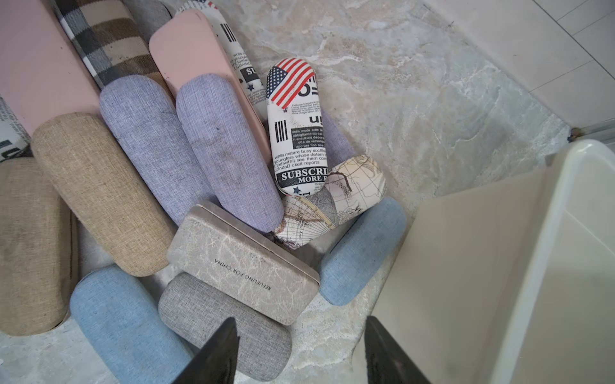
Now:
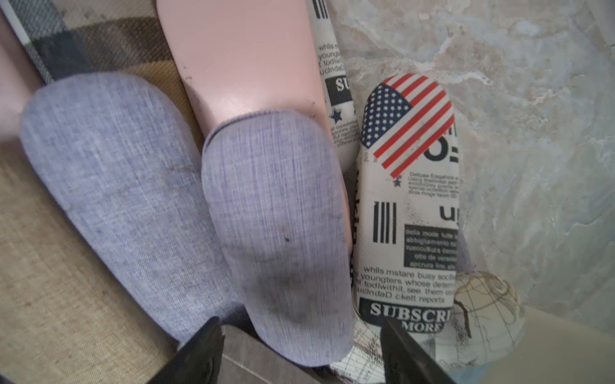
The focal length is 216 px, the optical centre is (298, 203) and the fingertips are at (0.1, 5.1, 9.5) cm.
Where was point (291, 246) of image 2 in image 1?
[220, 132]
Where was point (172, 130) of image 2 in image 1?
[161, 95]
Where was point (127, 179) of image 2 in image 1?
[144, 118]
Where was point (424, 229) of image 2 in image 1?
[302, 128]
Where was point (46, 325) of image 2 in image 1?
[112, 196]
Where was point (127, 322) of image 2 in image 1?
[150, 203]
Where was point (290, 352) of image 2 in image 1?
[243, 214]
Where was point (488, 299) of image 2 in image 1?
[356, 166]
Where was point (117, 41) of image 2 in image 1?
[133, 66]
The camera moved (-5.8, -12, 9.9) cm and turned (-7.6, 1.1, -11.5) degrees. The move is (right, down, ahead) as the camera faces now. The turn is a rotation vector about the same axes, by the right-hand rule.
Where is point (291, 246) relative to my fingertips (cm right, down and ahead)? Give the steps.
Same point in image 1: (220, 132)
Lens distortion: small, but non-square pixels can throw off triangulation
Depth ~ 9.5 cm
Right of the camera = (x - centre x) * depth / focal length = (291 - 298) * 9.5 / 216 = -0.3 cm
Down from the camera = (y - centre y) * depth / focal length = (246 - 203) * 9.5 / 216 = 1.9 cm
Offset = (right, down, depth) - fingertips = (-0.3, 1.9, 9.5) - (0.1, 5.1, 9.5) = (-0.4, -3.2, 0.0) cm
Between the fingers? no
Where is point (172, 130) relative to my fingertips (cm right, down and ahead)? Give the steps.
Same point in image 1: (161, 95)
Lens distortion: small, but non-square pixels can throw off triangulation
Depth ~ 9.4 cm
Right of the camera ~ -5.4 cm
Down from the camera ~ -3.0 cm
Offset = (right, down, depth) - fingertips = (-5.4, -3.0, 9.4) - (0.1, 5.1, 9.5) = (-5.5, -8.1, -0.1) cm
Between the fingers? no
